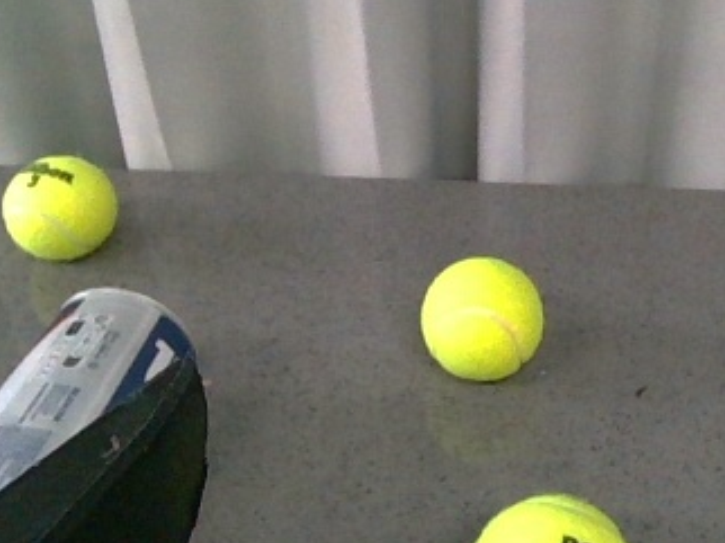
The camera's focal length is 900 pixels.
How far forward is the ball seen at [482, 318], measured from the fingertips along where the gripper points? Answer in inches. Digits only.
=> 11.7
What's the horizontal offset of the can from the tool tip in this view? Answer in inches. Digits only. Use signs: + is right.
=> -6.7
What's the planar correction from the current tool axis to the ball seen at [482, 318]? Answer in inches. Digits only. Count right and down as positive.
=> (-0.5, 8.9)
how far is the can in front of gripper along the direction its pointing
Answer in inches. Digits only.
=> 8.8
